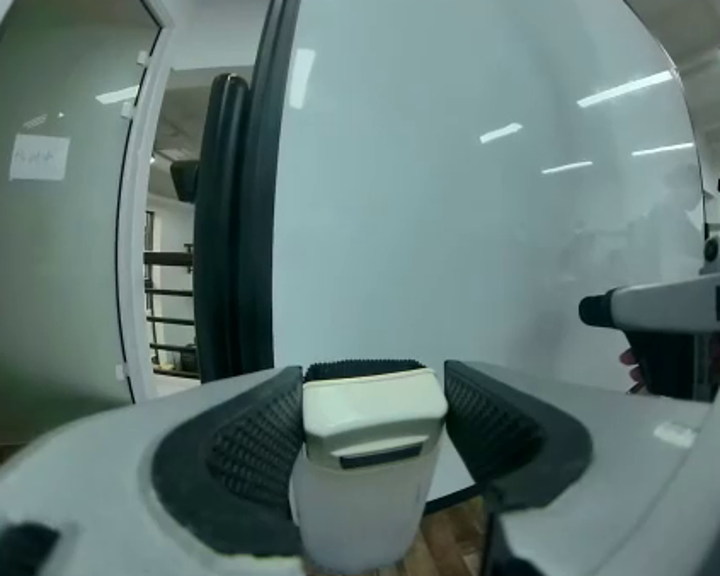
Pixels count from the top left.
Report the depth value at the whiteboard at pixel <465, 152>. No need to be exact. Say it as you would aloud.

one hundred forty-eight millimetres

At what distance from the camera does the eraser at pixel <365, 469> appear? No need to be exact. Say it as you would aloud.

eighty-two millimetres

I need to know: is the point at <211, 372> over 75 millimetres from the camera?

yep

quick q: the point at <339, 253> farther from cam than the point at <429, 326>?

nope

